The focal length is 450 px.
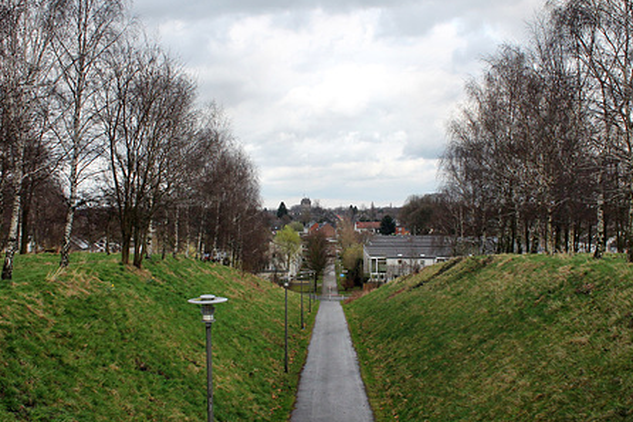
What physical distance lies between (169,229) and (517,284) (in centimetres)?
3108

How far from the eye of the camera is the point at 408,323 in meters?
24.3

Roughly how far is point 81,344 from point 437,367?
1173 cm

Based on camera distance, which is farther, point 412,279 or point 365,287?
point 365,287

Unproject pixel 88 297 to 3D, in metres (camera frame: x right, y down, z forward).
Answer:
(-7.22, 2.77, 14.48)

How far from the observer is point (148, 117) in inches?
873

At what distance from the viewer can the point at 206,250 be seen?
176 feet

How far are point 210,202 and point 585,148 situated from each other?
1099 inches

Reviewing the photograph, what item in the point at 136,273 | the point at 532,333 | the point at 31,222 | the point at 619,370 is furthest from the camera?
the point at 31,222

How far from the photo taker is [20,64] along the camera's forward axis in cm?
1601

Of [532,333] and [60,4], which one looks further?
[60,4]

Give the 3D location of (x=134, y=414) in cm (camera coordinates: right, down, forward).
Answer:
(-431, 482, 1070)

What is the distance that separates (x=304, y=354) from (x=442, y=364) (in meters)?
9.54

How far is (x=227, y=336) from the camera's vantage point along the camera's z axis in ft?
66.0

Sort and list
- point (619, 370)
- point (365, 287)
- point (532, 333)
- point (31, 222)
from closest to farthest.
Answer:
point (619, 370) → point (532, 333) → point (31, 222) → point (365, 287)

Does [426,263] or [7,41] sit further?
[426,263]

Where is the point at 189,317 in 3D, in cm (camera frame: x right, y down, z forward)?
(-534, 451, 1906)

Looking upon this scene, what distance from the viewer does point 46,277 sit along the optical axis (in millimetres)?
14632

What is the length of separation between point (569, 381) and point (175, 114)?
68.6ft

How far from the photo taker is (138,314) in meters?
15.6

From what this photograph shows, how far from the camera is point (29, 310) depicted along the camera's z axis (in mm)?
11622

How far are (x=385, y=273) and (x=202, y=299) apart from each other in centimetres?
6378

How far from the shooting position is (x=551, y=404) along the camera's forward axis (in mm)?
9981
